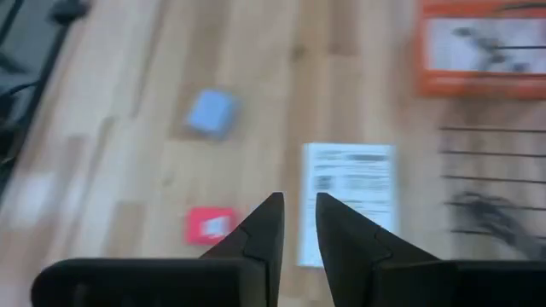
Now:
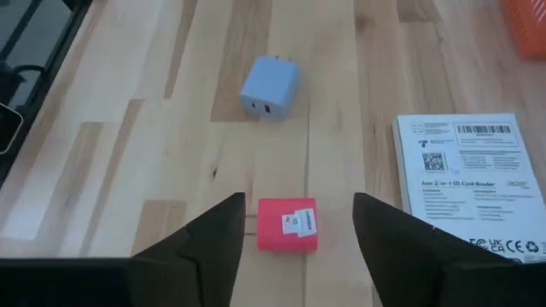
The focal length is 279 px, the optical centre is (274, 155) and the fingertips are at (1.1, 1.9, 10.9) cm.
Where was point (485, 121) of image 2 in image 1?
[369, 151]
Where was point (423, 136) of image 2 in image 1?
[320, 161]
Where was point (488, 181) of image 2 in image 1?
[360, 199]
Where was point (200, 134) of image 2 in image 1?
[158, 150]
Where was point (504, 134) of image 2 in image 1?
[381, 162]
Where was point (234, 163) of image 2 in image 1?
[182, 175]
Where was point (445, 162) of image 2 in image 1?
[332, 183]
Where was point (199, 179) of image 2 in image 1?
[155, 187]
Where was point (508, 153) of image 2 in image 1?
[379, 178]
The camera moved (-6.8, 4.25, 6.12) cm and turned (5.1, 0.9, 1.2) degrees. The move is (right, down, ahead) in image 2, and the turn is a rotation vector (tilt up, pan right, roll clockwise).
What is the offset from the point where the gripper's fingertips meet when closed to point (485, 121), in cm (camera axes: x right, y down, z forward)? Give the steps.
In image 1: (369, 151)
Lens distortion: small
With the camera's turn undone = (369, 151) rotated by (-5.1, -0.9, -1.2) degrees = (365, 174)
Disparity in x = 365 - 485 = -120 px
Pixels from centre = 365 - 274 = 91 px
Depth = (focal length · move right - pixels from centre · move ahead) / disparity = (279 · (-6.8) - 91 · 6.12) / (-120) = (-1897.2 - 556.92) / (-120) = -2454.12 / (-120) = 20.5 cm
Right of the camera ≈ 15.8 cm
Down from the camera ≈ -2.6 cm
Offset = (right, down, depth) - fingertips = (15.8, -2.6, 20.5) - (1.1, 1.9, 10.9) = (14.7, -4.5, 9.6) cm
Is that point where the fingertips would close? no
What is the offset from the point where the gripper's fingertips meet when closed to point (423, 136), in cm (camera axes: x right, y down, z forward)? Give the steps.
In image 1: (320, 161)
Lens distortion: small
With the camera's turn undone = (320, 161) rotated by (-5.1, -0.9, -1.2) degrees = (316, 185)
Disparity in x = 316 - 423 = -107 px
Pixels from centre = 316 - 274 = 42 px
Depth = (focal length · move right - pixels from centre · move ahead) / disparity = (279 · (-6.8) - 42 · 6.12) / (-107) = (-1897.2 - 257.04) / (-107) = -2154.24 / (-107) = 20.1 cm
Right of the camera = (x - centre x) · depth / focal length = (423 - 274) · 20.1 / 279 = 10.7 cm
Down from the camera = (y - centre y) · depth / focal length = (136 - 155) · 20.1 / 279 = -1.4 cm
Offset = (right, down, depth) - fingertips = (10.7, -1.4, 20.1) - (1.1, 1.9, 10.9) = (9.6, -3.3, 9.2) cm
Is that point where the fingertips would close? no
